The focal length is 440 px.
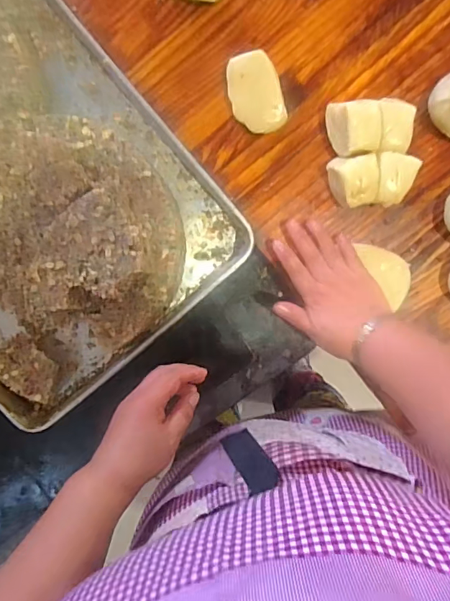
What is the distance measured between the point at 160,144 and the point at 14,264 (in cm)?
24.0

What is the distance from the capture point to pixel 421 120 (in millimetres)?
529

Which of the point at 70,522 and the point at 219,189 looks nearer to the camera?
the point at 70,522

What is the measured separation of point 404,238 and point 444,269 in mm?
60

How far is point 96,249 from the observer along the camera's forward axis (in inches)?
19.35

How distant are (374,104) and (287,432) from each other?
1.233 ft

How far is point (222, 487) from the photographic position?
395 mm

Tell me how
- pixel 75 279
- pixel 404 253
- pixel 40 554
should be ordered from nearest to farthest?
pixel 40 554 → pixel 75 279 → pixel 404 253

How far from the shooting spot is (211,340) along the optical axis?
2.064ft

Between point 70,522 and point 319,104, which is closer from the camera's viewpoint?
point 70,522

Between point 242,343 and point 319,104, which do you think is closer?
point 319,104

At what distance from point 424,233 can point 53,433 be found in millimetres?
600

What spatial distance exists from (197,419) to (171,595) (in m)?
0.411

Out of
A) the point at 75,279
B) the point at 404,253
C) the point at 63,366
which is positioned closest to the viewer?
the point at 75,279

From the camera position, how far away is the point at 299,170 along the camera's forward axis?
21.36 inches

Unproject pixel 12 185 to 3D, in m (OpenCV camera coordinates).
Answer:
(-0.263, -0.142, 0.547)

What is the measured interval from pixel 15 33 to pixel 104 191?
0.766ft

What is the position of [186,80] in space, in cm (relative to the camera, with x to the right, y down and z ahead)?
(-4.7, -26.8, 54.0)

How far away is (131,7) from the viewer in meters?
0.537

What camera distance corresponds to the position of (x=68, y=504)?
0.388m

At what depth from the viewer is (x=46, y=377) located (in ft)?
1.865

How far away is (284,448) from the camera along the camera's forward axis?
0.418 meters

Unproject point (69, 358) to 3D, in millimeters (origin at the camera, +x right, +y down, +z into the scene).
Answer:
(-213, 79, 608)
